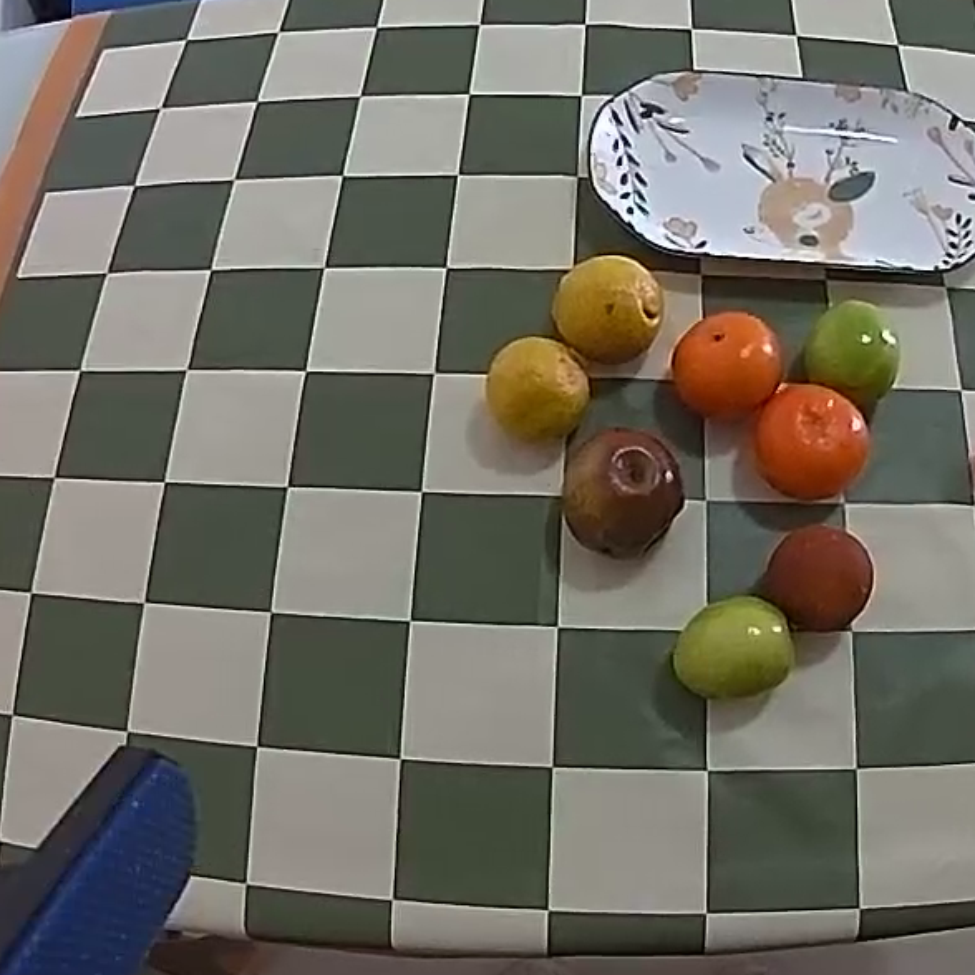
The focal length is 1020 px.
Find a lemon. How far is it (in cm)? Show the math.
Pixel: (606, 312)
Endpoints: (568, 274), (651, 342)
Span in the image = √((651 - 568)² + (342 - 274)²) = 107 px
Actual span ≈ 5.9 cm
Depth = focal length · actual span / span in the image = 1020 · 5.9 / 107 = 56.2 cm
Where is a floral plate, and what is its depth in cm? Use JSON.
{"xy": [790, 169], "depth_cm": 63.9}
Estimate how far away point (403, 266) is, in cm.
61.3
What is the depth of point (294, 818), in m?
0.479
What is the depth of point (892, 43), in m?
0.702
